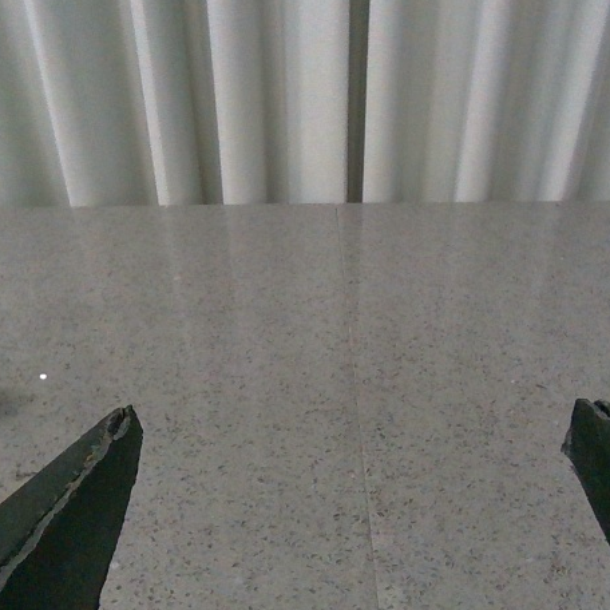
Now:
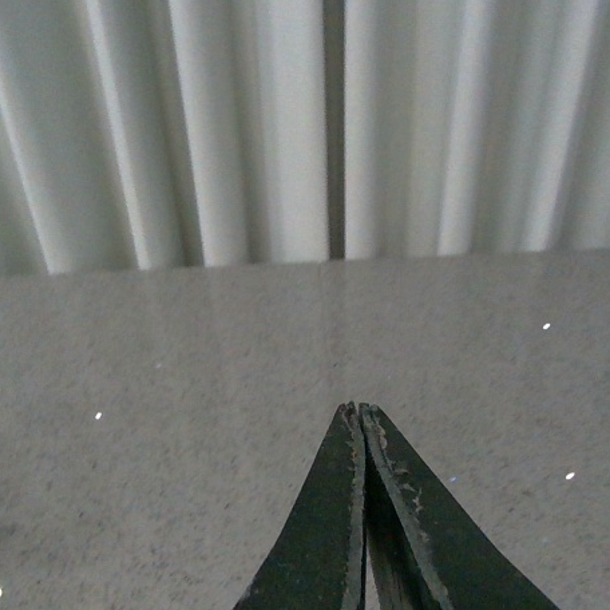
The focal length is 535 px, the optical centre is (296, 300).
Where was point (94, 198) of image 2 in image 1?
[119, 133]
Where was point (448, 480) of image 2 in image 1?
[461, 374]
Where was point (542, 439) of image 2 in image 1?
[555, 345]
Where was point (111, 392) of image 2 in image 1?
[130, 297]
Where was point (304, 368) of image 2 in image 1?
[320, 284]
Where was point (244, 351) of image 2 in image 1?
[261, 269]
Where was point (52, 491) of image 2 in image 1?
[70, 371]
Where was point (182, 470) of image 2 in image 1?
[198, 358]
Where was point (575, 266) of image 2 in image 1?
[592, 214]
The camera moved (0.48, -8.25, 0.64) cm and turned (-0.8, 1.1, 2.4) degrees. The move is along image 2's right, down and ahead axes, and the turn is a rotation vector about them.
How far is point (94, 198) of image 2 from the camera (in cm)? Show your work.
Match in image 1: (119, 133)
Lens distortion: small
Without the rotation = (119, 133) rotated by (0.8, -1.1, -2.4) degrees = (100, 131)
Disparity in y = 131 - 198 = -67 px
Pixels from centre = 131 - 300 = -169 px
Depth = (focal length * move down - pixels from centre * move ahead) / disparity = (535 * (-8.25) - (-169) * 0.64) / (-67) = (-4413.75 - (-108.16)) / (-67) = -4305.59 / (-67) = 64.3 cm
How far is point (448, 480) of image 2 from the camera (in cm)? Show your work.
Match in image 1: (461, 374)
Lens distortion: small
Without the rotation = (461, 374) rotated by (0.8, -1.1, -2.4) degrees = (452, 359)
Disparity in y = 359 - 480 = -121 px
Pixels from centre = 359 - 300 = 59 px
Depth = (focal length * move down - pixels from centre * move ahead) / disparity = (535 * (-8.25) - 59 * 0.64) / (-121) = (-4413.75 - 37.76) / (-121) = -4451.51 / (-121) = 36.8 cm
